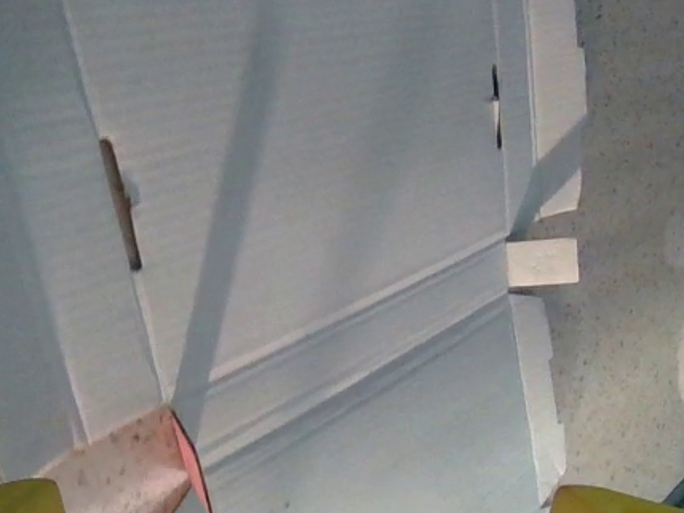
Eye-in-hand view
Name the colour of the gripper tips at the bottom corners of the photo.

Dark yellow

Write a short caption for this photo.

An unfolded cardboard box lies flat on a speckled surface.

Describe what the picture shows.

A camera view from above shows a pale, flattened cardboard box with creases, slots and side tabs, crossed by shadows, with gripper tips at the bottom corners.

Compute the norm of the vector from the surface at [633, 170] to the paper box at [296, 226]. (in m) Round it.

0.29 m

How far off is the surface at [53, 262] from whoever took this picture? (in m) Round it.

0.17 m

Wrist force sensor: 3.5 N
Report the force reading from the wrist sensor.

The wrist force sensor reads 3.5 N.

